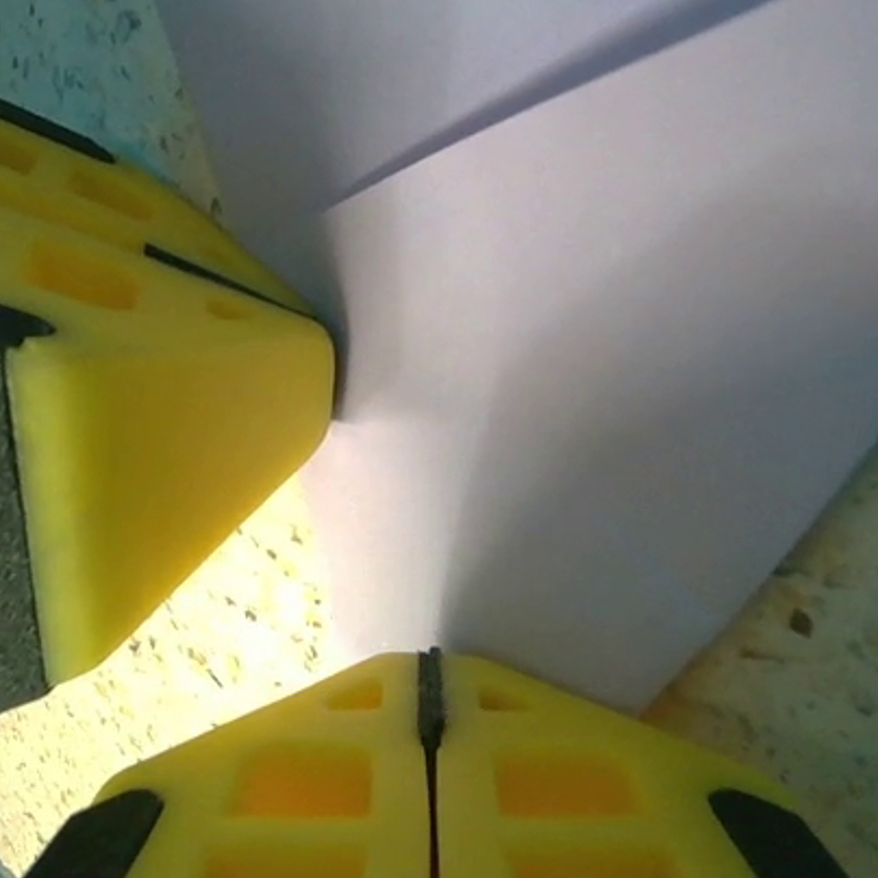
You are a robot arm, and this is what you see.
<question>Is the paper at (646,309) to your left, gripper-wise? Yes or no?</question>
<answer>no</answer>
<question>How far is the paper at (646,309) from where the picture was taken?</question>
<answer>7.1 cm</answer>
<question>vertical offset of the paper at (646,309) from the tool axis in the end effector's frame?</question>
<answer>up 4.7 cm</answer>
